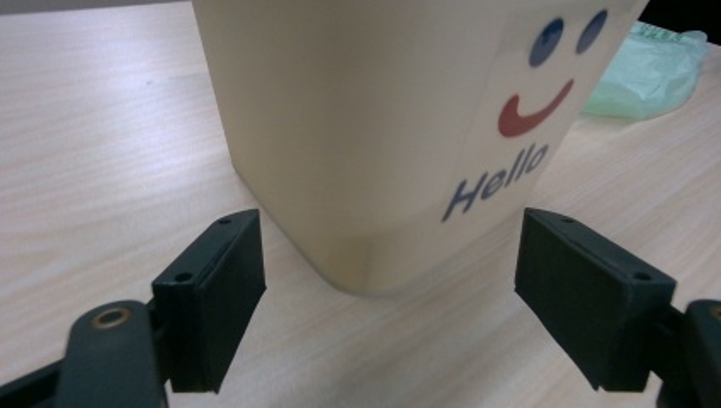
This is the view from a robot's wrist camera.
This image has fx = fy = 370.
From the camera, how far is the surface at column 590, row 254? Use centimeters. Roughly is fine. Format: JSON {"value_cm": 7}
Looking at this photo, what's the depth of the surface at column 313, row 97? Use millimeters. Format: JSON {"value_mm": 91}
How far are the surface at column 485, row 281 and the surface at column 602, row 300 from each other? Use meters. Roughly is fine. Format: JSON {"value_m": 0.11}
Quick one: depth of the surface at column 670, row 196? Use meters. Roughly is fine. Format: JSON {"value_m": 0.23}
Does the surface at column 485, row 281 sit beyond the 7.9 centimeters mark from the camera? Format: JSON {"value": true}
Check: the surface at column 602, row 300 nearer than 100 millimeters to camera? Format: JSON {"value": true}
